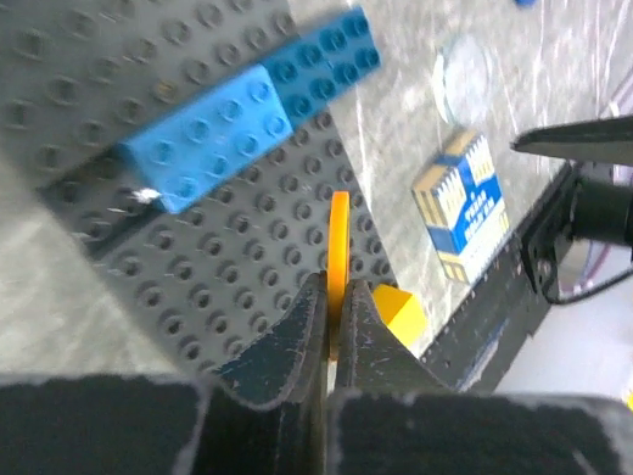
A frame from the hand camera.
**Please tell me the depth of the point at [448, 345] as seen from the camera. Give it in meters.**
It's 0.413 m away.

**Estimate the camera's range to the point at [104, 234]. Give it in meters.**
The camera is 0.205 m from the point at [104, 234].

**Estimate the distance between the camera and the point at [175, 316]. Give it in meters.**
That's 0.220 m.

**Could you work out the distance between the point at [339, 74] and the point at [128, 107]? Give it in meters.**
Just about 0.096 m.

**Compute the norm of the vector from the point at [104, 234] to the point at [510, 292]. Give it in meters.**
Estimated: 0.371 m.

